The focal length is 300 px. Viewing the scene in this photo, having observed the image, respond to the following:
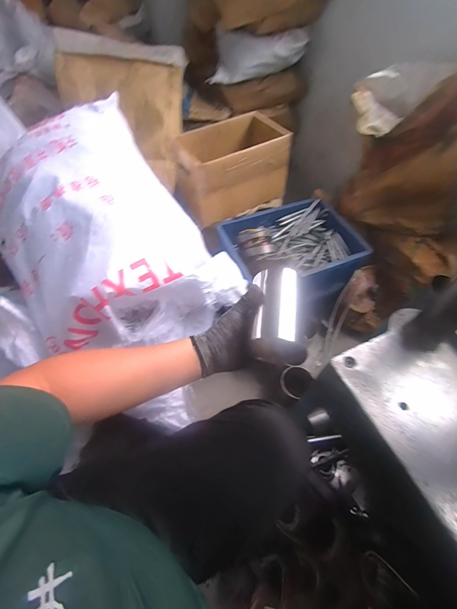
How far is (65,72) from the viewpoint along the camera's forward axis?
126.8cm

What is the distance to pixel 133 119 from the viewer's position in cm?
127.5

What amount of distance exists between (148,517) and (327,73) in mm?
1691

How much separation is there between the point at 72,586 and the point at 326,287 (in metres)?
0.89

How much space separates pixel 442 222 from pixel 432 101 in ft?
1.16

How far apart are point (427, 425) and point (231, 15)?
58.25 inches

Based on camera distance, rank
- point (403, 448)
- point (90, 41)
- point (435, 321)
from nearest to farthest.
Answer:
point (403, 448)
point (435, 321)
point (90, 41)

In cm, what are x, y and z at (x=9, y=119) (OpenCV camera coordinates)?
(-87.6, -73.9, 121.0)

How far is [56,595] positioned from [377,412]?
17.55 inches

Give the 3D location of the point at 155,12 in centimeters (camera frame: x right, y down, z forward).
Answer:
(-37.5, -150.7, 156.5)

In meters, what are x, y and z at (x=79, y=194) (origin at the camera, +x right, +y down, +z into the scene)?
(-0.313, -0.231, 0.635)

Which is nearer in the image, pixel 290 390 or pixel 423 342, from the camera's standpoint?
pixel 423 342

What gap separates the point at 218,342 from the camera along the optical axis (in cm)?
47.6

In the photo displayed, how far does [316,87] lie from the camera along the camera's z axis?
1386 mm

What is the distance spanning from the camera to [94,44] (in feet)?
3.98

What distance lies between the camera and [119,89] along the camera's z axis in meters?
1.25

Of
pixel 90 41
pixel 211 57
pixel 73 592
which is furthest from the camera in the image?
pixel 211 57

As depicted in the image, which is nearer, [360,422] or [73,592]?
[73,592]

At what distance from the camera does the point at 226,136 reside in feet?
3.08

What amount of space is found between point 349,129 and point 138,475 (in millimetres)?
1571

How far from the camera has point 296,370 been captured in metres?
0.86

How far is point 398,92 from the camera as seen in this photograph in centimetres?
92.5

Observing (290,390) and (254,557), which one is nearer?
(254,557)
